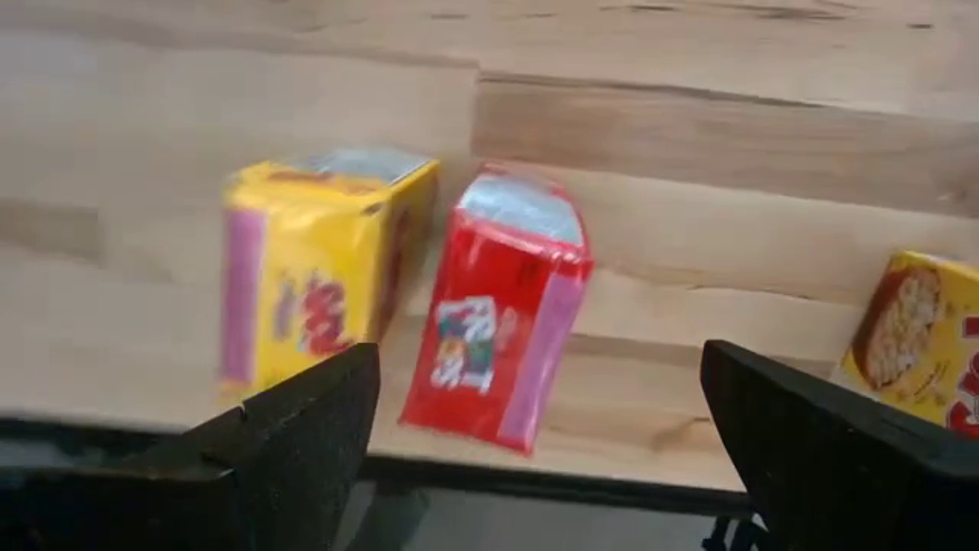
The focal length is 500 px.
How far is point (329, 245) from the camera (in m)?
0.133
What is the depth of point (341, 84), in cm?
23.3
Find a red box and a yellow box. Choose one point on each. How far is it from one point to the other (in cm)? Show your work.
Red box: pixel (493, 309), depth: about 13.7 cm
Yellow box: pixel (314, 270), depth: about 13.3 cm
Gap in the image plane: about 4.9 cm
Depth gap = 13.7 - 13.3 = 0.4 cm
Straight-line distance = sqrt(gap in the image plane^2 + depth gap^2) = sqrt(4.9^2 + 0.4^2) = 4.9 cm
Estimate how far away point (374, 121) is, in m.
0.238
